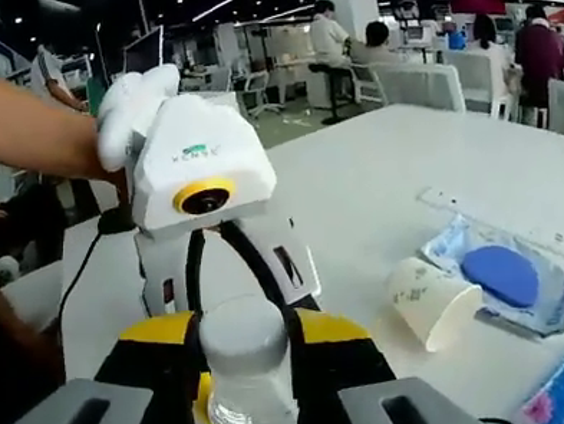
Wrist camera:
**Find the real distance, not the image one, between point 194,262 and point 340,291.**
about 23.0cm

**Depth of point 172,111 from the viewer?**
about 12.3cm

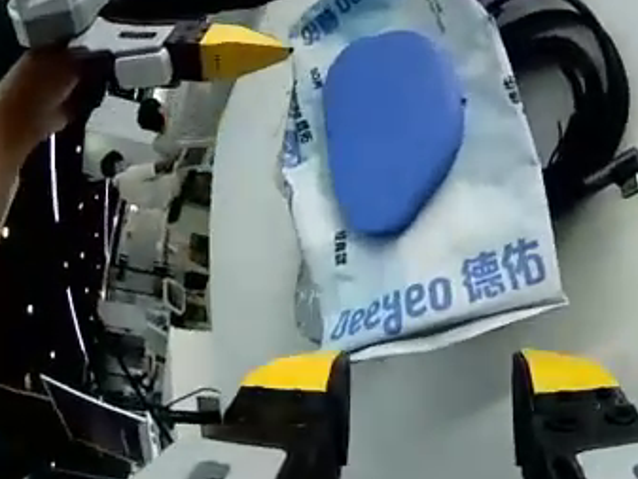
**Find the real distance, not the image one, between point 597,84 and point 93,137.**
about 569.6cm

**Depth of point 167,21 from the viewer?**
about 20.1cm

